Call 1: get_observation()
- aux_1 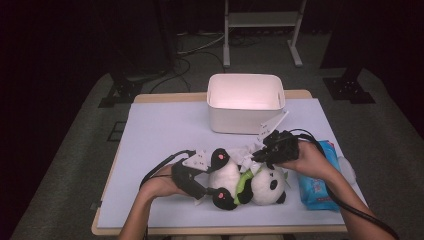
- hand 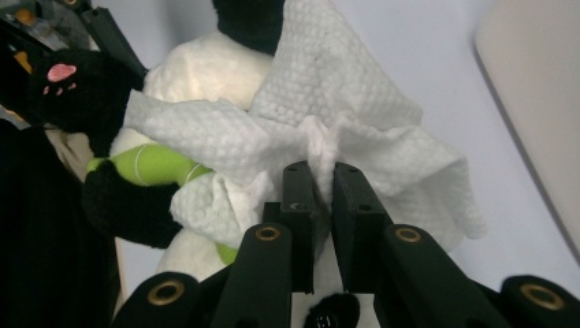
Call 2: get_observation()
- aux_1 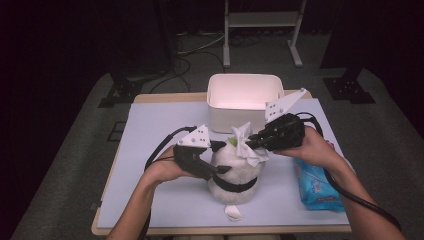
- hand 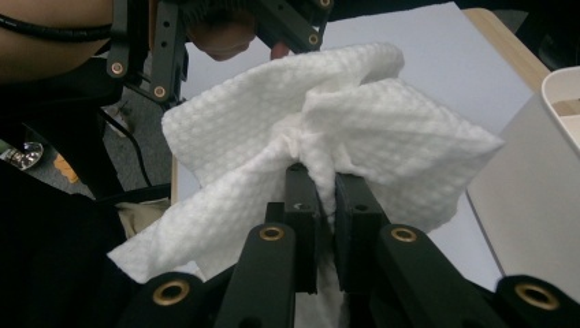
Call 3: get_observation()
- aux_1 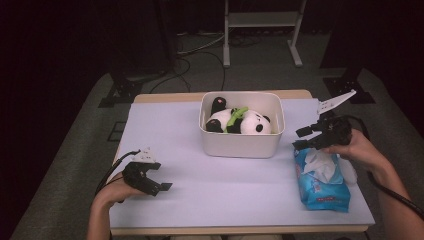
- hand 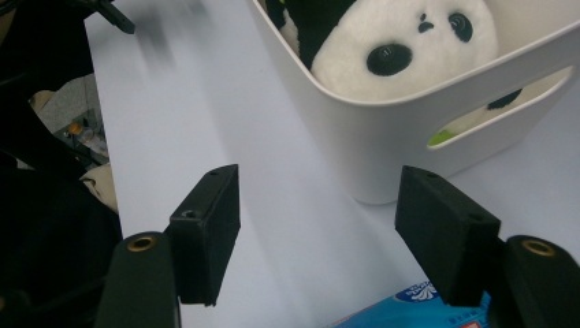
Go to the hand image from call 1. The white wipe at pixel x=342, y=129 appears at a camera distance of 4.2 in.
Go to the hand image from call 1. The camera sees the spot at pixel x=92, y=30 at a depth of 6.1 in.
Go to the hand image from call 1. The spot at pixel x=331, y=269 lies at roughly 3.8 in from the camera.
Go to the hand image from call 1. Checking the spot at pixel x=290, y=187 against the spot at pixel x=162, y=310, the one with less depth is the spot at pixel x=162, y=310.
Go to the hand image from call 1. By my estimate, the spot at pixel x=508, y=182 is 9.0 in from the camera.
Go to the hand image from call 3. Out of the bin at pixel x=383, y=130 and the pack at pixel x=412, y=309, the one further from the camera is the pack.
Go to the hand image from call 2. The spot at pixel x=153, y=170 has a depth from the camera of 46.2 in.
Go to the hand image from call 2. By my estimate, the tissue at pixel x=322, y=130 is 3.7 in from the camera.
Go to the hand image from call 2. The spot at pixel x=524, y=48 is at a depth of 19.3 in.
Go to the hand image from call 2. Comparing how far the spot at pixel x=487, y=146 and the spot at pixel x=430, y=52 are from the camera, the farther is the spot at pixel x=430, y=52.
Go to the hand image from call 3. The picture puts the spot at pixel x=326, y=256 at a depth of 9.5 in.
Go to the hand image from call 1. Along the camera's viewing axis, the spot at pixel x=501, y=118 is 9.7 in out.
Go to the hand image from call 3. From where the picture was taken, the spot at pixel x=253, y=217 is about 10.7 in away.
